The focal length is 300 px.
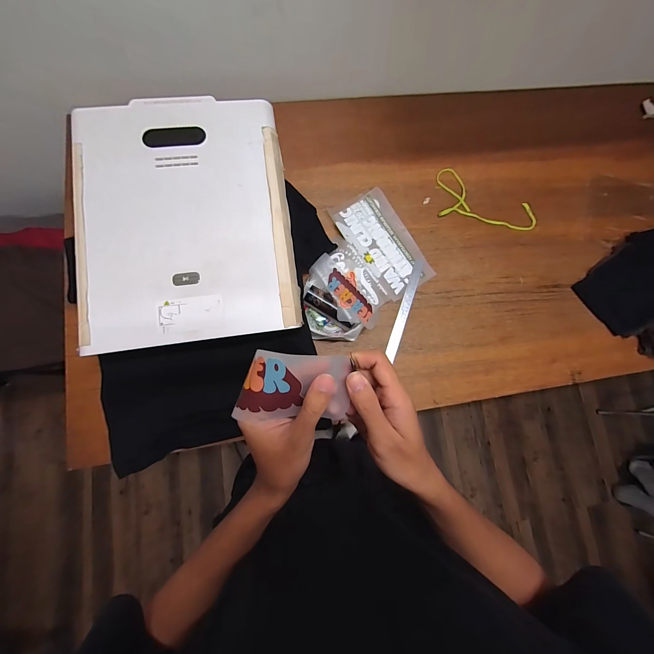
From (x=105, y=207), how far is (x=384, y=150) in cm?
69.8

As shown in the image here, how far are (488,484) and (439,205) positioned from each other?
4.672 ft

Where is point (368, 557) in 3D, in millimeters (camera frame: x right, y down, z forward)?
(60, 337, 431)

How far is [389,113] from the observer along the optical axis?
2.864 ft

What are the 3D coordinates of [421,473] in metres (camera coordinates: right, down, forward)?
(0.082, 0.128, 0.258)

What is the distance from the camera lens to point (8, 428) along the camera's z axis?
51.98 inches

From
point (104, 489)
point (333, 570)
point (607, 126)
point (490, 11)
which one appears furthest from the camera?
point (104, 489)

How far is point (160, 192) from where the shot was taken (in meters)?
0.587

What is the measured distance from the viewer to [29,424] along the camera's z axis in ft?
4.344

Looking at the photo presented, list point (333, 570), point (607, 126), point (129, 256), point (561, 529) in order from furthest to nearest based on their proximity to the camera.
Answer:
1. point (561, 529)
2. point (607, 126)
3. point (129, 256)
4. point (333, 570)

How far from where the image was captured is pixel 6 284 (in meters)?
0.894

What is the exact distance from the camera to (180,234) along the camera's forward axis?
1.895 feet

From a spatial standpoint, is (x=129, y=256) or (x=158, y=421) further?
(x=158, y=421)

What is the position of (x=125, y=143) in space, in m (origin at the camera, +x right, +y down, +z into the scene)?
(-0.402, -0.367, 0.590)

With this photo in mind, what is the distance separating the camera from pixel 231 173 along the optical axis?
606 mm

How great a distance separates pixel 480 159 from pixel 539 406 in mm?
1340

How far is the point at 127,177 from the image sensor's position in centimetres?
57.9

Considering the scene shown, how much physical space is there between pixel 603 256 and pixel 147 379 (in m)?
1.232

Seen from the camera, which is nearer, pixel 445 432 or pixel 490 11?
pixel 490 11

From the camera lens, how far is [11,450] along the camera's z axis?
130.2 cm

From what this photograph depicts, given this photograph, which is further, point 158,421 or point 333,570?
point 158,421

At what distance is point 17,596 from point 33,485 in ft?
1.372

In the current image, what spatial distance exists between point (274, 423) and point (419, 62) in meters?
1.096
